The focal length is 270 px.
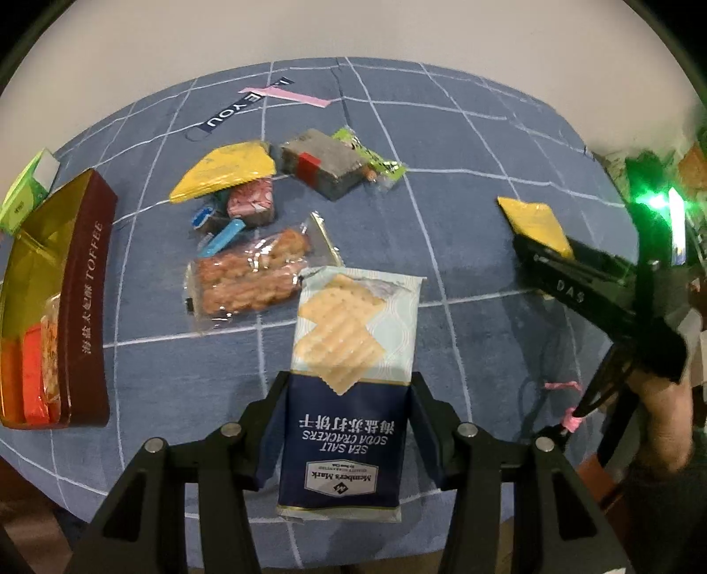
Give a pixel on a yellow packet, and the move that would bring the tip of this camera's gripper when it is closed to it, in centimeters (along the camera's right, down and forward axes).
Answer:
(226,175), offset (-8.0, -11.9, 1.8)

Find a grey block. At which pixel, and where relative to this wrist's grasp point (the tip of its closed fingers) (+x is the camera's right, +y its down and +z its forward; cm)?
(323, 164), offset (-1.8, -13.7, 4.8)

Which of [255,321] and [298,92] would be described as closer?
[255,321]

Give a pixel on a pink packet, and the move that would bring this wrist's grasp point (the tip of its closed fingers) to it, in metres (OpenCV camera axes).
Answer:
(252, 203), offset (-0.066, -0.104, 0.039)

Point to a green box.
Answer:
(27, 190)

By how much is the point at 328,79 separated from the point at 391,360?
1.196ft

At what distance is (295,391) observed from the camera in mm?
104

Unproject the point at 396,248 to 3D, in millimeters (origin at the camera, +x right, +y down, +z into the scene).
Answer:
(34, -41, 191)

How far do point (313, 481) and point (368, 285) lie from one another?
3.42 inches

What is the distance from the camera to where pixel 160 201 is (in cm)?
19.2

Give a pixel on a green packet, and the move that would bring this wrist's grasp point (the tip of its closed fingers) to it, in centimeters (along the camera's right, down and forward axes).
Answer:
(371,157), offset (1.9, -15.5, 6.6)

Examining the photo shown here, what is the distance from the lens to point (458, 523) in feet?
0.139

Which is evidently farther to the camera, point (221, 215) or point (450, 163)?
point (450, 163)

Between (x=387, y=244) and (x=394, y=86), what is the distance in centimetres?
26.5

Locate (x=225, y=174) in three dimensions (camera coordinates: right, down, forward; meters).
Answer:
(-0.080, -0.085, 0.149)

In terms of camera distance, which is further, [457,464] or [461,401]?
[461,401]

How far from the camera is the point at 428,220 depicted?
0.661ft

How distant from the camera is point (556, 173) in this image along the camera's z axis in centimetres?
25.5

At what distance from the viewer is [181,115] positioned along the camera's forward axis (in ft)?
0.774

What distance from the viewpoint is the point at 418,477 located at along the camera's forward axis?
141 mm

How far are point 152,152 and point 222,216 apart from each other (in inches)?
7.30

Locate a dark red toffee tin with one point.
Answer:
[84, 305]

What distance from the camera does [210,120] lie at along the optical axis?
0.758 feet
